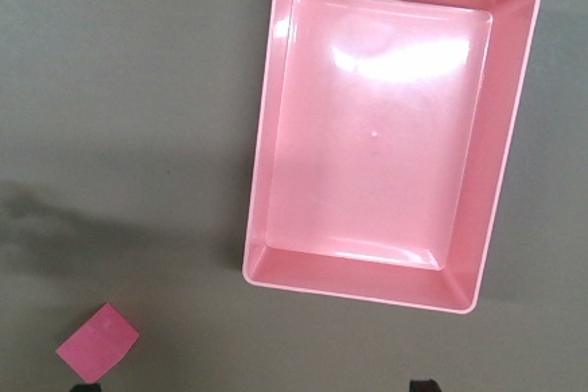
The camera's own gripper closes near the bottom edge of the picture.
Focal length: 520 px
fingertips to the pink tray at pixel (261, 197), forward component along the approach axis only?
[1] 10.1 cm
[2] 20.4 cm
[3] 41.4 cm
[3]
